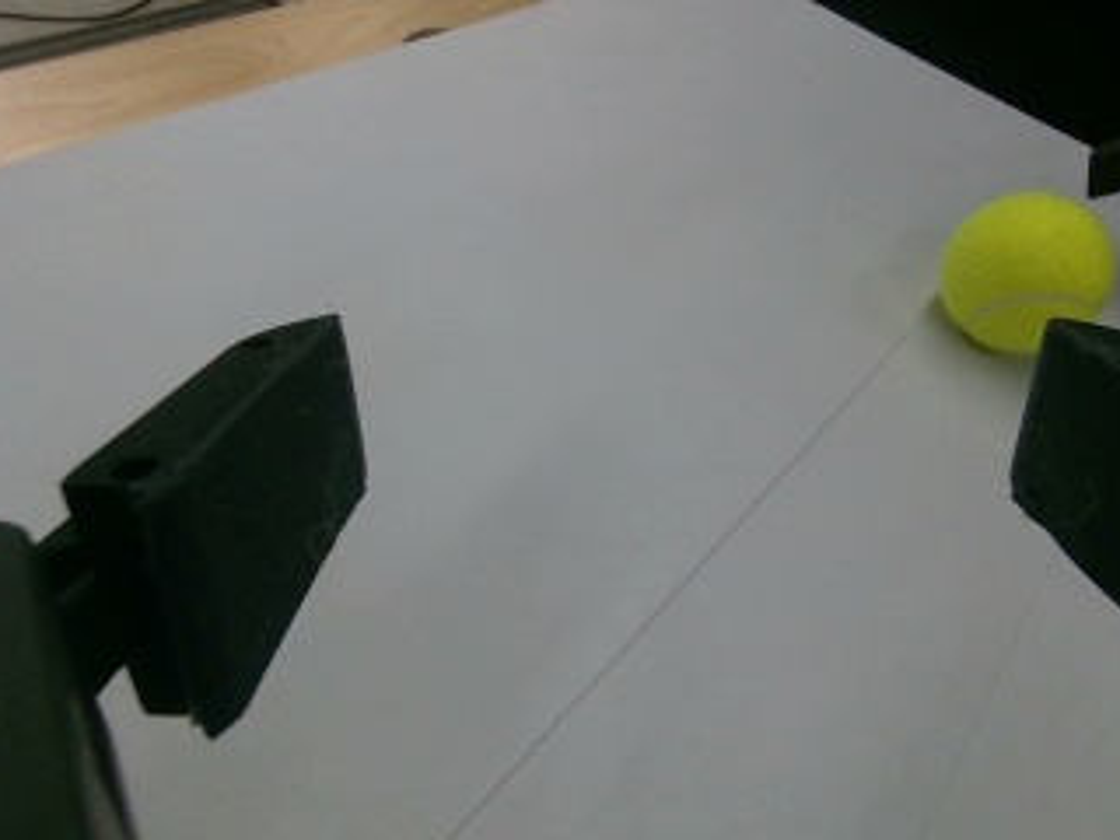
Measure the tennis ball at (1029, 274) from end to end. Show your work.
Physical span ≈ 6.3 cm
Opposite edges: (1029, 194), (1029, 351)
Span in pixels = 351 - 194 = 157 px
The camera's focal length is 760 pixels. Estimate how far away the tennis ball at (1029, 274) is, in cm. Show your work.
Depth = focal length * physical span / span in pixels = 760 * 6.3 / 157 = 30.5 cm
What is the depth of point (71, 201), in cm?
28.6
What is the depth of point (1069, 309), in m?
0.297
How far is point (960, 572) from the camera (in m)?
0.259
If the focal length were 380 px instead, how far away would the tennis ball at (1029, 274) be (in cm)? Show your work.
Depth = focal length * physical span / span in pixels = 380 * 6.3 / 157 = 15.2 cm
